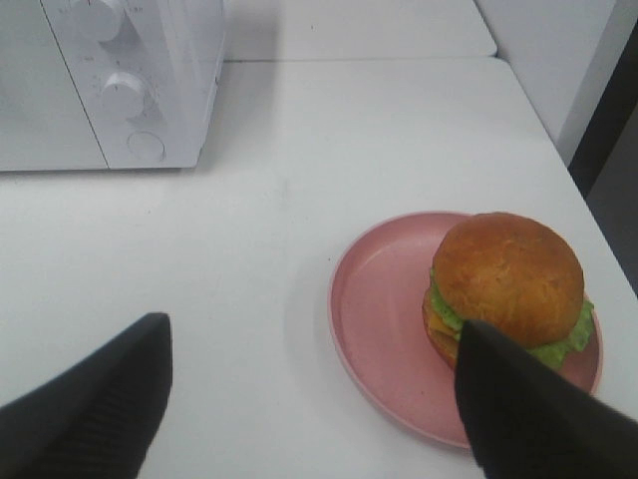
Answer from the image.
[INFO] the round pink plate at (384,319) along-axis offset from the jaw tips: 25.2 centimeters
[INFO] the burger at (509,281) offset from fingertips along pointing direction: 17.2 centimeters
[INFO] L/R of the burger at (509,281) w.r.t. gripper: Right
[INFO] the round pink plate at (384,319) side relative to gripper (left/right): Right
